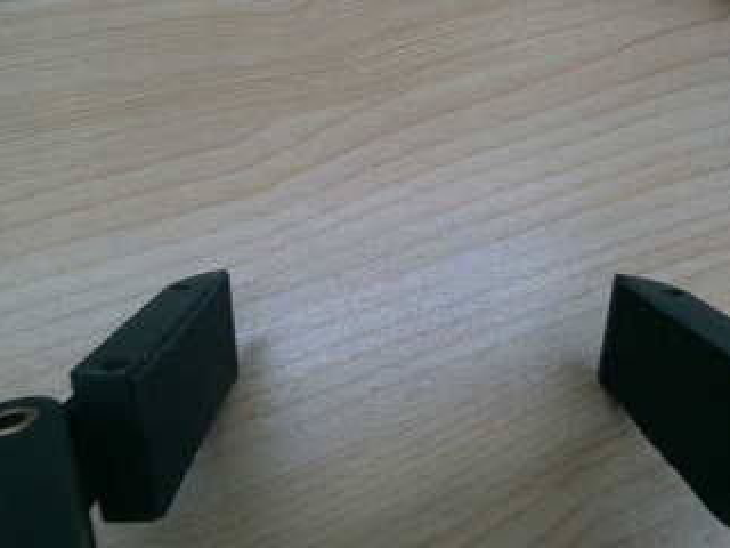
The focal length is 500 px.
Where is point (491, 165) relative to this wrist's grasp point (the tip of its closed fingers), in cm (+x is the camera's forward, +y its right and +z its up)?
(1.9, 2.3, 3.7)

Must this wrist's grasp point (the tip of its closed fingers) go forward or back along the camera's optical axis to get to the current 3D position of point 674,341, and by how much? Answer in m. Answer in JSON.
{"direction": "back", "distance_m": 0.040}

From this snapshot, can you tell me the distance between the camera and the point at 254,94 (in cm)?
14.6

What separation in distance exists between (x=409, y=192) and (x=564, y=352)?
0.054m

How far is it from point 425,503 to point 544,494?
2.3 cm

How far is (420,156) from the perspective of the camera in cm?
13.4

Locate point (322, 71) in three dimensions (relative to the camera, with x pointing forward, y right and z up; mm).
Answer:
(150, -13, 61)

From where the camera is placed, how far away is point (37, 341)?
4.32 inches

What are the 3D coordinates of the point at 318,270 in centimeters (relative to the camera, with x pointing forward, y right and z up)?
(11.8, -1.1, 0.1)

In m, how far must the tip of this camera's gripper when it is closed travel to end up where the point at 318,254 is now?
0.026

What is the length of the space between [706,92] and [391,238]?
0.108 metres

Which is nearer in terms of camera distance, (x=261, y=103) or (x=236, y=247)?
(x=236, y=247)

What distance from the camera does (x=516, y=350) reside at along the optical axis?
0.354ft

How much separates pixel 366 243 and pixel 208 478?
0.062 metres

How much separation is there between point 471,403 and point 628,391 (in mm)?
30

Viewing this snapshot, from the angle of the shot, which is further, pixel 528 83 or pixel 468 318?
pixel 528 83

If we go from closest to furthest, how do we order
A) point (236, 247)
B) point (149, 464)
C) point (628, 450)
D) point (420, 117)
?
point (149, 464), point (628, 450), point (236, 247), point (420, 117)

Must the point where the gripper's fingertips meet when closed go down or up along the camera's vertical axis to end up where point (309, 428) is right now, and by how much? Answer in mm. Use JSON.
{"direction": "down", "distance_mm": 24}

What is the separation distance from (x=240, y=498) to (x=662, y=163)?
133 millimetres

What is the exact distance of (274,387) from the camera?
10.5cm

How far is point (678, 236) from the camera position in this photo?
0.121 meters

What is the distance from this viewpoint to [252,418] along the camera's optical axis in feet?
0.333

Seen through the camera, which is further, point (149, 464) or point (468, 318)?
point (468, 318)

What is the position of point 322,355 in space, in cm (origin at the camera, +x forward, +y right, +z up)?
(10.8, -0.9, -1.8)

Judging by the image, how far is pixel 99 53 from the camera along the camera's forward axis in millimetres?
155

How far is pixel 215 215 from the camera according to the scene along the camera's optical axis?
12.5 cm

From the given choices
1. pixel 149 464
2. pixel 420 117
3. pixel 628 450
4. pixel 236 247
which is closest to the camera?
pixel 149 464
